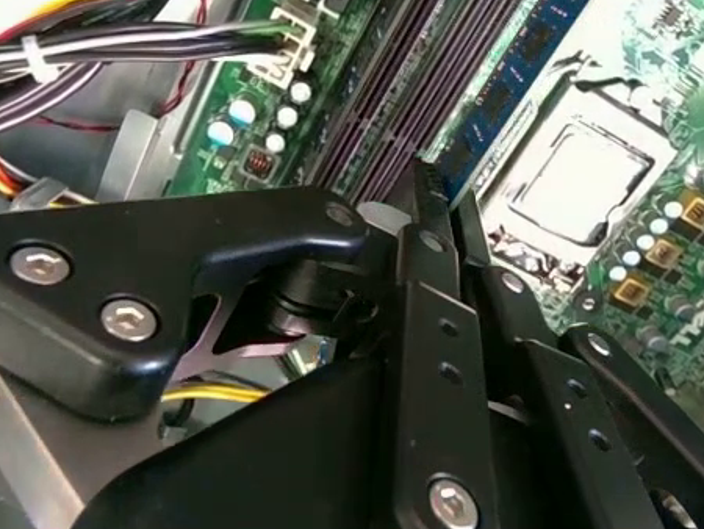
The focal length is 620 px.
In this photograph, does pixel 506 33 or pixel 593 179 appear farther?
pixel 593 179

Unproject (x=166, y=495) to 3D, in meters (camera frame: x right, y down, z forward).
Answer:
(-0.018, 0.023, 0.062)

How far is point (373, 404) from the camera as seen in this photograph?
8.5 centimetres

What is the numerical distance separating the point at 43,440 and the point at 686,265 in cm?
22.1

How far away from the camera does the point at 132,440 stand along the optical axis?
2.92 inches

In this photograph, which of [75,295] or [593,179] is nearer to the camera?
[75,295]

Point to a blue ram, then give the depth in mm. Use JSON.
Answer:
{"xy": [538, 41], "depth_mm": 151}

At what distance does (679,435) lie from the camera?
10.3 centimetres

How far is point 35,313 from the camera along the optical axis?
0.232 feet

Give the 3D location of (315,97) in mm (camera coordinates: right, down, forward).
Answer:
(-11, -50, 185)

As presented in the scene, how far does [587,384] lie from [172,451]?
64mm

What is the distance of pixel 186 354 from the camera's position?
9.7cm

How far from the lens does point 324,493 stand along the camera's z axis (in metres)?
0.070

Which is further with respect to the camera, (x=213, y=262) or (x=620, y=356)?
(x=620, y=356)

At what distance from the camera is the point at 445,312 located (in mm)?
100

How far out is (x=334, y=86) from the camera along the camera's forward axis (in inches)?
7.24

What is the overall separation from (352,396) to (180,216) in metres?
0.038

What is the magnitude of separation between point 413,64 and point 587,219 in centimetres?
8.0
